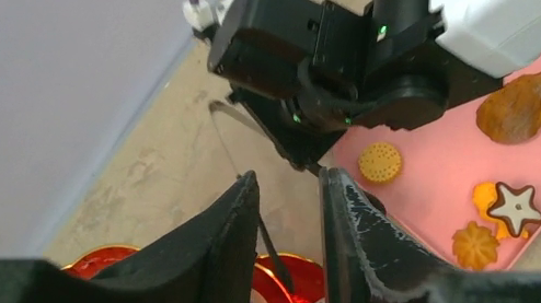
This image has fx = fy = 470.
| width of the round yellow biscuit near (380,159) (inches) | 2 |
